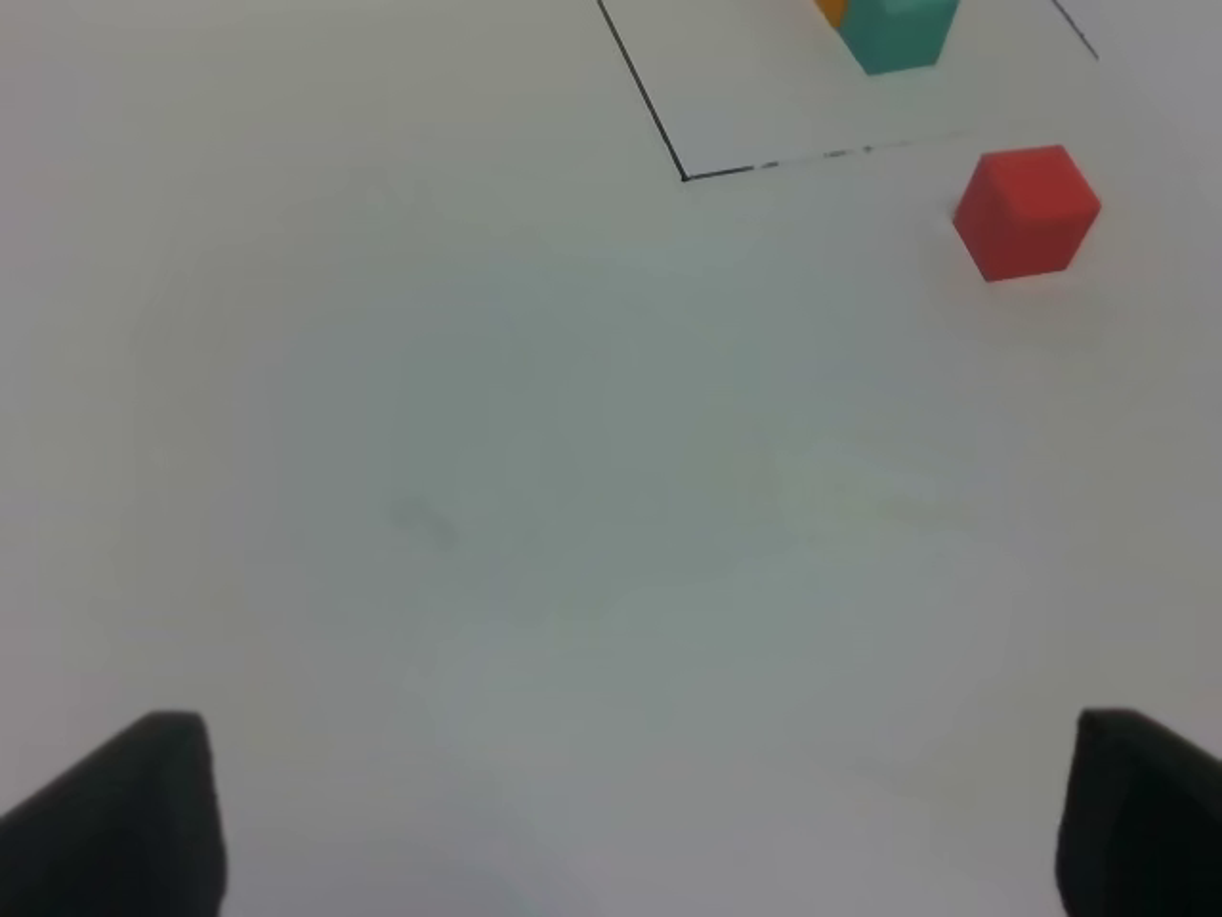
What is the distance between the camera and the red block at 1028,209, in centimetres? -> 47.7 centimetres
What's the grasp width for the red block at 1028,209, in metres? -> 0.060 metres
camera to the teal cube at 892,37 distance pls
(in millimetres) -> 562 millimetres
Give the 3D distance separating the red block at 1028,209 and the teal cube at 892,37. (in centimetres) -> 13.7 centimetres
